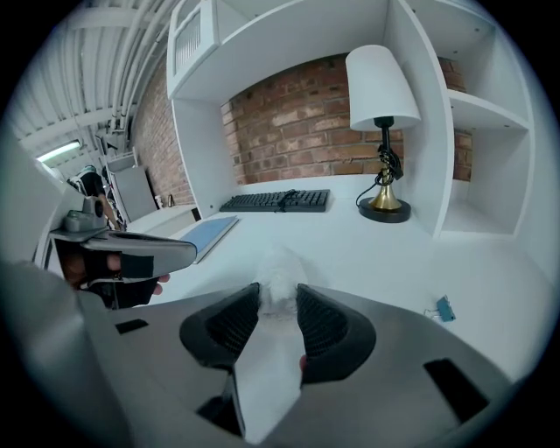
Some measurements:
The nearer to the camera, of the spot at <292, 184> and the spot at <381, 150>, is the spot at <381, 150>.
Relative to the camera, the spot at <186, 179> sits at a depth of 1.003 m.
The spot at <292, 184> and the spot at <181, 297> are 0.470 m apart.
Measured point to point, the spot at <226, 155> and the spot at <367, 226> are 0.626 m apart.
The spot at <381, 150> and the spot at <186, 179> sit about 1.317 m from each other.
Looking through the camera, the spot at <367, 226> is about 0.246 m away.
The picture puts the spot at <244, 142> at a depth of 0.593 m.
The distance from the camera to the spot at <181, 297> is 0.158 m.
